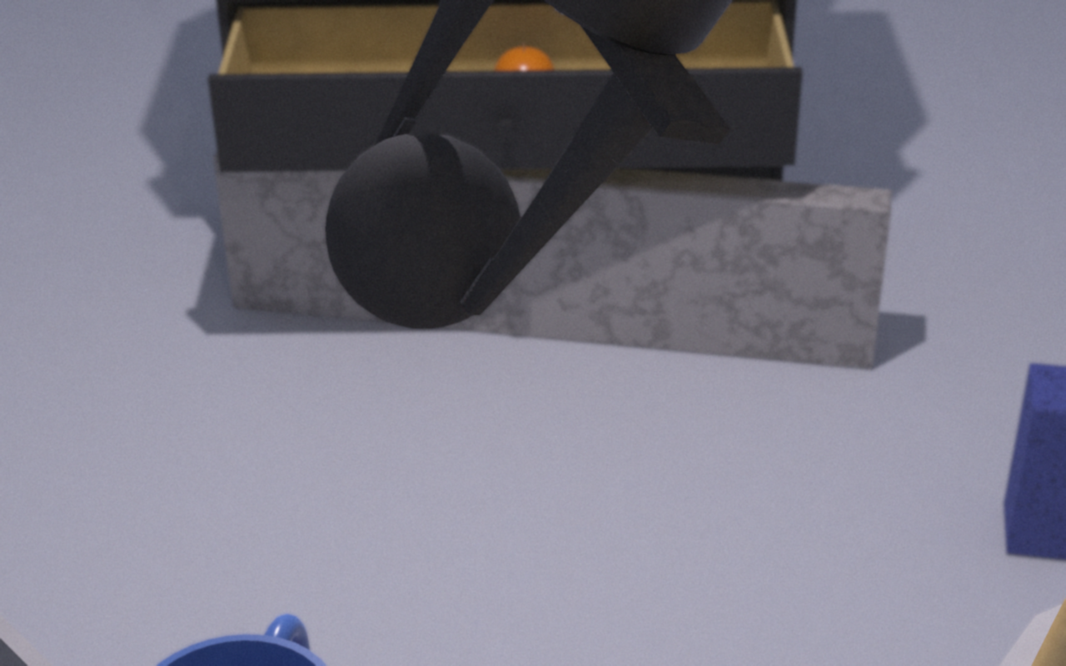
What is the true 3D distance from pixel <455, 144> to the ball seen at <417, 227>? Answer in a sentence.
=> The estimated distance from the ball seen at <417, 227> to pixel <455, 144> is 3.2 centimeters.
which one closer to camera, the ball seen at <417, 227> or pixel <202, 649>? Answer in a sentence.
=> In the depth comparison of the ball seen at <417, 227> and pixel <202, 649>, the closer one is the ball seen at <417, 227>.
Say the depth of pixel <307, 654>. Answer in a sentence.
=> Pixel <307, 654> has a depth from the camera of 60.3 centimeters.
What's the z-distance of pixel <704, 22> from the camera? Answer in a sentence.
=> In this image, the depth of pixel <704, 22> is roughly 44.2 centimeters.
